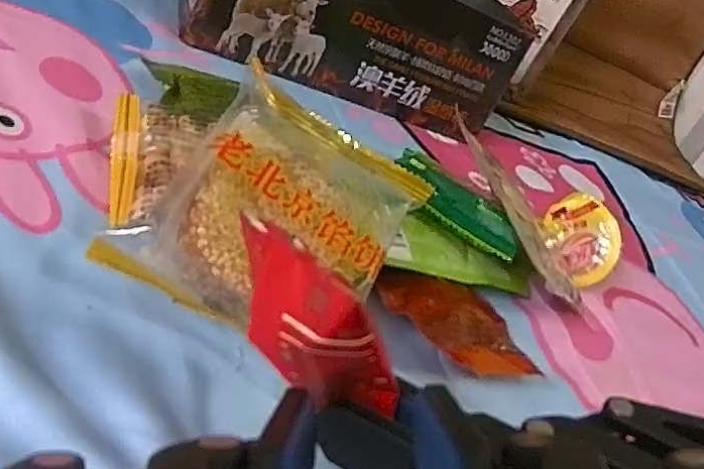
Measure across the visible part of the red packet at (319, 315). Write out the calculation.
Real size ~ 2.4 cm
Edges: (270, 363), (348, 289)
Apparent size = sqrt((348 - 270)**2 + (363 - 289)**2) = 108 px
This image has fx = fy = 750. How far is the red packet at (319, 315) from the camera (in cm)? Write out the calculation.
Depth = focal length * real size / apparent size = 750 * 2.4 / 108 = 16.7 cm
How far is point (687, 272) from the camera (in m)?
0.534
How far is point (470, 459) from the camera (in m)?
0.103
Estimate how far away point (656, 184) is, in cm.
68.1
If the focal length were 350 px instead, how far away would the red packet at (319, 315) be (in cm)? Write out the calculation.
Depth = focal length * real size / apparent size = 350 * 2.4 / 108 = 7.8 cm
